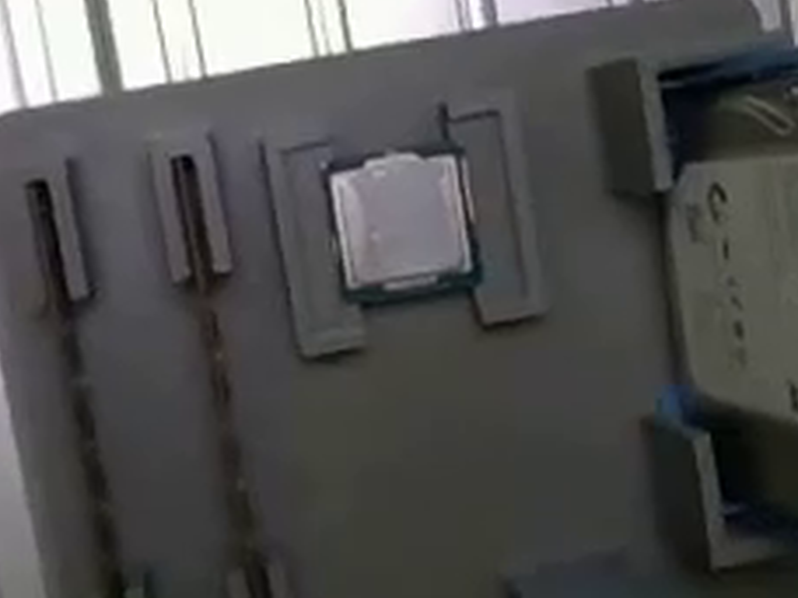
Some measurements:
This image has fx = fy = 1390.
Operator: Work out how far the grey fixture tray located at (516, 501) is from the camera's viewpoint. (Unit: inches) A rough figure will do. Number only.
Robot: 14
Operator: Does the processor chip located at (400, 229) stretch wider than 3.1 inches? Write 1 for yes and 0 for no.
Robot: 0
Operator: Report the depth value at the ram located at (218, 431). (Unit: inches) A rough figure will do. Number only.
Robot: 14
